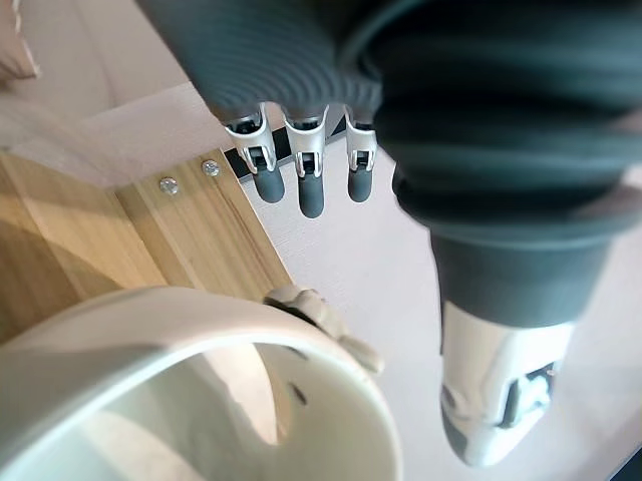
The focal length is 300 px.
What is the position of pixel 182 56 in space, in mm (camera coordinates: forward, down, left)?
(61, -39, 30)

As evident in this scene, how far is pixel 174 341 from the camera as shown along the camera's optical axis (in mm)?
74

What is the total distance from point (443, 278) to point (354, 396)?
0.052 m

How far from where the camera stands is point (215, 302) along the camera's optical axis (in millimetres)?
85

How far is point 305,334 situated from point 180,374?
7.6cm

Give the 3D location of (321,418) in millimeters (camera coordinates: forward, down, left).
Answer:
(119, 67, 3)

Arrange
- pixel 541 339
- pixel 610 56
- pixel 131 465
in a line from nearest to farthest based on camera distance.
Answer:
pixel 610 56
pixel 541 339
pixel 131 465

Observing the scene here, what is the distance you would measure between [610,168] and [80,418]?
0.097 metres

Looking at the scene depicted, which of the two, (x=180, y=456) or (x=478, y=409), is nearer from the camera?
(x=478, y=409)

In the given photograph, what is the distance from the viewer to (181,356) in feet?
0.231

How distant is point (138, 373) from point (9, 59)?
70.5 cm

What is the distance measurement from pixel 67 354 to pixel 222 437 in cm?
8.7

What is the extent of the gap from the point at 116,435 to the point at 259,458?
6.4 centimetres

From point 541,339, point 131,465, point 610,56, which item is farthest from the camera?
point 131,465

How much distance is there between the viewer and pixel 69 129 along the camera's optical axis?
7.52 inches

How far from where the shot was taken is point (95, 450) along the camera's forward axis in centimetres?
9.1

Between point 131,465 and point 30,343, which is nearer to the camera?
point 30,343

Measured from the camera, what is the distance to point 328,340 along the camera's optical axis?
0.082m

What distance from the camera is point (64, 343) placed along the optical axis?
7.0 centimetres

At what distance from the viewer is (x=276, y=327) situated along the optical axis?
7.4cm

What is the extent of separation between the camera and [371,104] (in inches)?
2.69

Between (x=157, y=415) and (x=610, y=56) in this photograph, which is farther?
(x=157, y=415)

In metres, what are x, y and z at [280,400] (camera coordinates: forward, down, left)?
(0.137, 0.069, 0.022)
